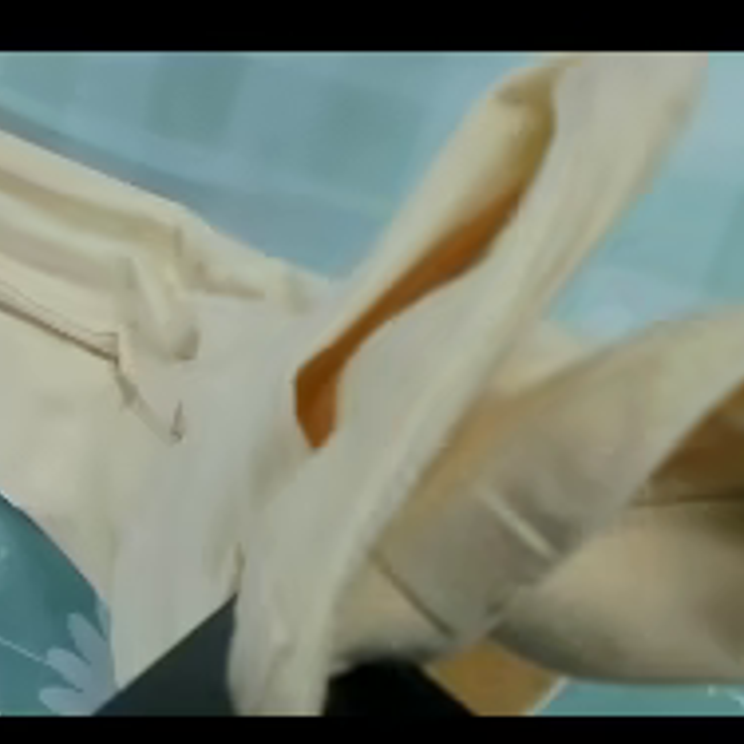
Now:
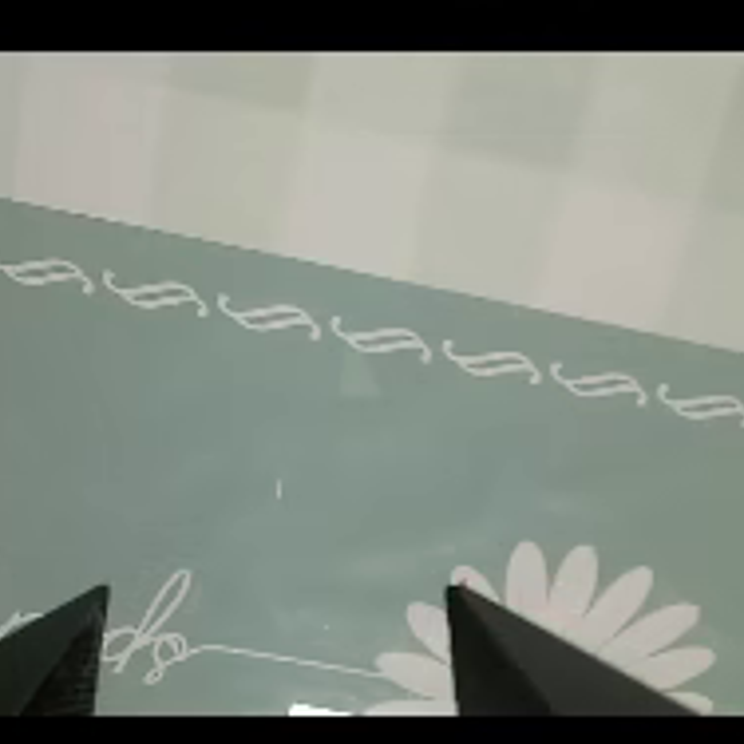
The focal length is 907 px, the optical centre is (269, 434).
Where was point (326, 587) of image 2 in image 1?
out of view
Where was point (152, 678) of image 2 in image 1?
out of view
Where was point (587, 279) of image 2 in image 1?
out of view
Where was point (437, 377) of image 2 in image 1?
out of view
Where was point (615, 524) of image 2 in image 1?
out of view
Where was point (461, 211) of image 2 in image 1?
out of view
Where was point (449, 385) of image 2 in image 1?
out of view
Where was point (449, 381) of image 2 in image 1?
out of view
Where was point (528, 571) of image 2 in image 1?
out of view
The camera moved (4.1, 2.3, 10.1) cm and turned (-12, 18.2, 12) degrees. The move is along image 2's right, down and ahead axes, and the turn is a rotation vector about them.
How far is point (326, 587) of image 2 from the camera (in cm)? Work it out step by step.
In image 1: out of view, so can't triangulate
Depth ≈ 30.5 cm
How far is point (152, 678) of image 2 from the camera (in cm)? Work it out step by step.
In image 1: out of view, so can't triangulate
Depth ≈ 31.3 cm
